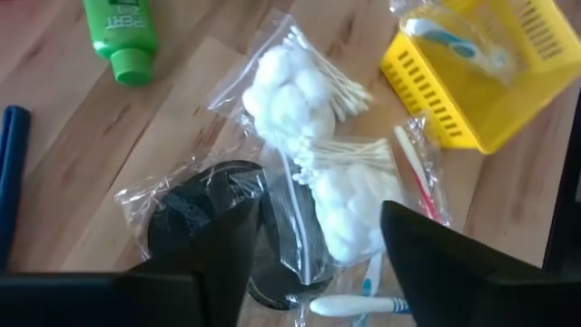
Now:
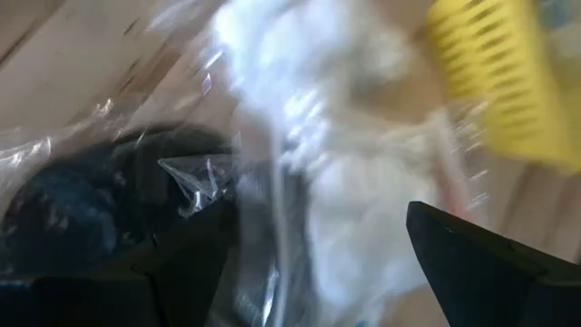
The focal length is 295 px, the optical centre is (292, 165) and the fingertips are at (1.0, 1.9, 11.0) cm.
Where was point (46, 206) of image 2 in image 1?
[171, 216]
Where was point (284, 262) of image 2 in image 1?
[303, 235]
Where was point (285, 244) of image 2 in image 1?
[302, 225]
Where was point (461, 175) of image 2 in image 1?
[419, 166]
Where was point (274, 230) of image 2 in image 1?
[294, 217]
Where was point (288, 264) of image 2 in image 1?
[306, 236]
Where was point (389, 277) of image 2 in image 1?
[373, 238]
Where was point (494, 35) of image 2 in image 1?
[417, 75]
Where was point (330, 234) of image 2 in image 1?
[329, 217]
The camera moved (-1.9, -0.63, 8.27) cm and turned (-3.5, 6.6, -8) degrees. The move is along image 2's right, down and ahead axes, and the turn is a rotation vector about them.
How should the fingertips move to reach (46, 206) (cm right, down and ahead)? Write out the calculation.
In image 1: (171, 216)
Lens distortion: small
With the camera's turn undone = (171, 216) rotated by (3.5, -6.6, 8) degrees = (125, 179)
Shift in x = 125 − 46 = 79 px
Pixels from centre = 125 − 292 = -167 px
Depth = (focal length × move right − pixels from centre × move ahead) / shift = (295 × (-1.9) − (-167) × 8.27) / 79 = (-560.5 − (-1381.09)) / 79 = 820.59 / 79 = 10.4 cm
Right of the camera = (x − centre x) × depth / focal length = (46 − 292) × 10.4 / 295 = -8.7 cm
Down from the camera = (y − centre y) × depth / focal length = (206 − 165) × 10.4 / 295 = 1.4 cm
From the fingertips = (right, down, depth) − fingertips = (-8.7, 1.4, 10.4) − (1.0, 1.9, 11.0) = (-9.7, -0.5, -0.6) cm
Between the fingers? no
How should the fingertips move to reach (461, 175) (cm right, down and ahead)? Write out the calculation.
In image 1: (419, 166)
Lens distortion: small
With the camera's turn undone = (419, 166) rotated by (3.5, -6.6, 8) degrees = (380, 163)
Shift in x = 380 − 461 = -81 px
Pixels from centre = 380 − 292 = 88 px
Depth = (focal length × move right − pixels from centre × move ahead) / shift = (295 × (-1.9) − 88 × 8.27) / (-81) = (-560.5 − 727.76) / (-81) = -1288.26 / (-81) = 15.9 cm
Right of the camera = (x − centre x) × depth / focal length = (461 − 292) × 15.9 / 295 = 9.1 cm
Down from the camera = (y − centre y) × depth / focal length = (175 − 165) × 15.9 / 295 = 0.5 cm
From the fingertips = (right, down, depth) − fingertips = (9.1, 0.5, 15.9) − (1.0, 1.9, 11.0) = (8.1, -1.4, 4.9) cm
Between the fingers? no
